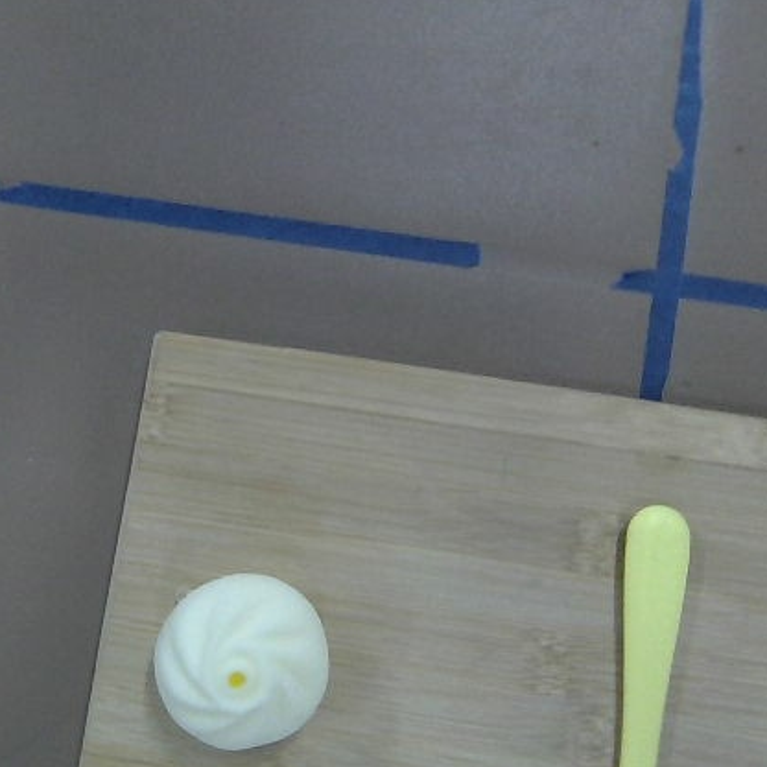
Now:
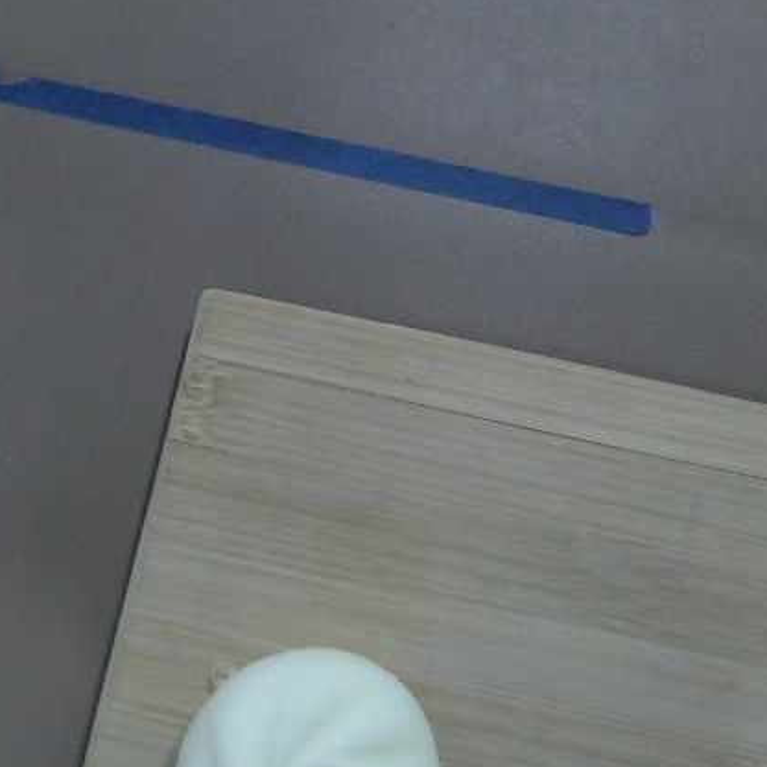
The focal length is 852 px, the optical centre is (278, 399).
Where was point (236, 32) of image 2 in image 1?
[170, 136]
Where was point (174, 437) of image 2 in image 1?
[141, 438]
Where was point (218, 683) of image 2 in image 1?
[179, 600]
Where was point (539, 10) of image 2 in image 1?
[391, 102]
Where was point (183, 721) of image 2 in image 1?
[158, 628]
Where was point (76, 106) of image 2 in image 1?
[58, 200]
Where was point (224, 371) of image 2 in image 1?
[172, 390]
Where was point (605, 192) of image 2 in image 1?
[445, 237]
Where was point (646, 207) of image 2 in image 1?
[476, 245]
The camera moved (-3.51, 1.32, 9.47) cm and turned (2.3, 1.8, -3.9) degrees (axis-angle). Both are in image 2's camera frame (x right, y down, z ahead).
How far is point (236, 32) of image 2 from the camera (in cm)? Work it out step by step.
Same point in image 1: (170, 136)
Lens distortion: small
Corrected for the turn = (170, 136) rotated by (-2.3, -1.8, 3.9) degrees = (161, 164)
Disparity in y = 164 - 32 = 132 px
Pixels from centre = 164 - 399 = -235 px
Depth = (focal length * move down - pixels from centre * move ahead) / disparity = (852 * 1.32 - (-235) * 9.47) / 132 = (1124.64 - (-2225.45)) / 132 = 3350.09 / 132 = 25.4 cm
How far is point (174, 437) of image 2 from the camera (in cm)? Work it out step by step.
Same point in image 1: (141, 438)
Lens distortion: small
Corrected for the turn = (141, 438) rotated by (-2.3, -1.8, 3.9) degrees = (110, 462)
Disparity in x = 110 - 174 = -64 px
Pixels from centre = 110 - 278 = -168 px
Depth = (focal length * move right - pixels from centre * move ahead) / disparity = (852 * (-3.51) - (-168) * 9.47) / (-64) = (-2990.52 - (-1590.96)) / (-64) = -1399.56 / (-64) = 21.9 cm
